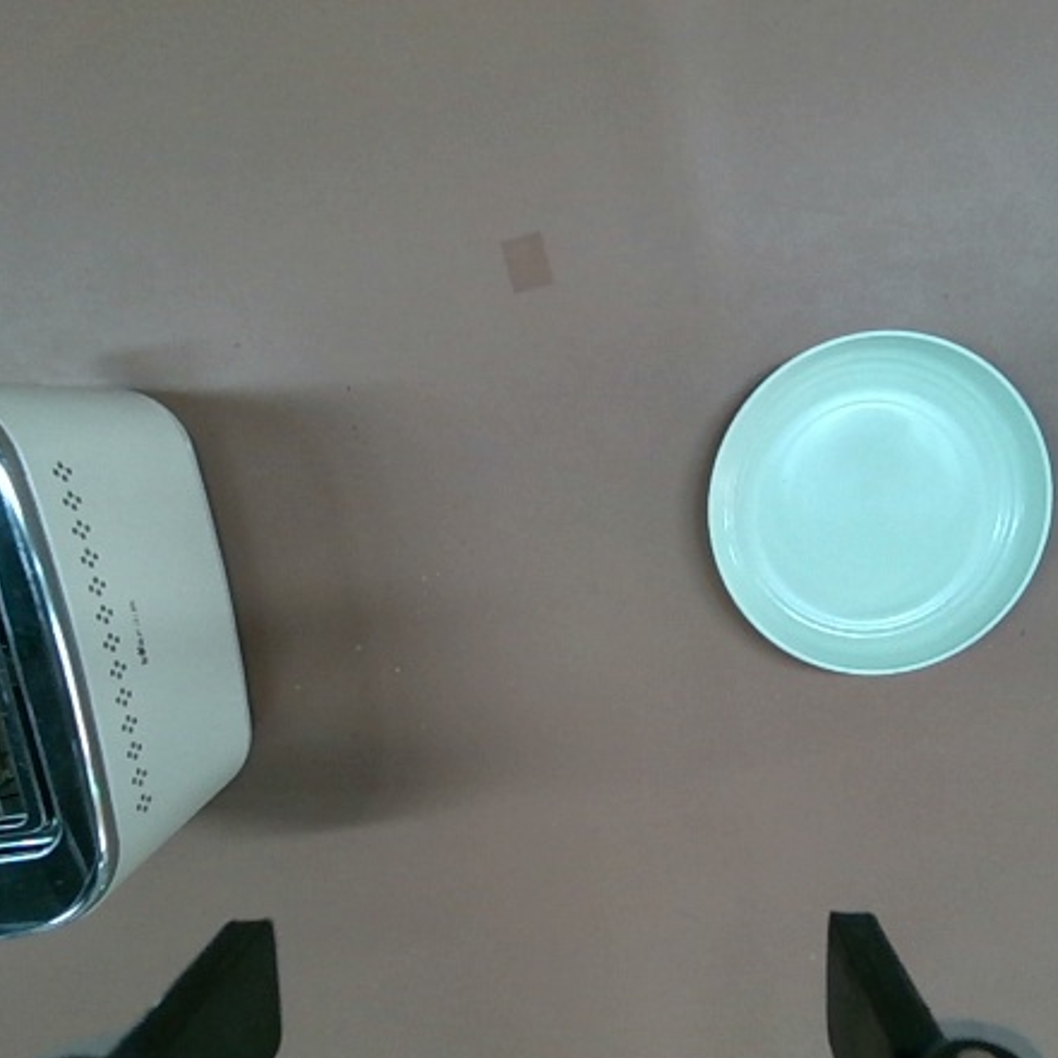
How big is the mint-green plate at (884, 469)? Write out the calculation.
Actual size ≈ 20.0 cm
Edge pixels: (708, 502), (1052, 502)
Apparent size = 1052 - 708 = 344 px
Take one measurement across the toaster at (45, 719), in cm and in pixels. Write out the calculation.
Actual size ≈ 24.9 cm
Edge pixels: (45, 387), (45, 927)
Apparent size = 927 - 387 = 540 px
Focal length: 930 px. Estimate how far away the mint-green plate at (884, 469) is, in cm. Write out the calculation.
Depth = focal length · actual size / apparent size = 930 · 20.0 / 344 = 54.1 cm
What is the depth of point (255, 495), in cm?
55.8
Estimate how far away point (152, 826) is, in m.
0.448
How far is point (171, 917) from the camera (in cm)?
61.0
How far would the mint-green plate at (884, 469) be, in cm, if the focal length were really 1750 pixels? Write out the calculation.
Depth = focal length · actual size / apparent size = 1750 · 20.0 / 344 = 101.7 cm
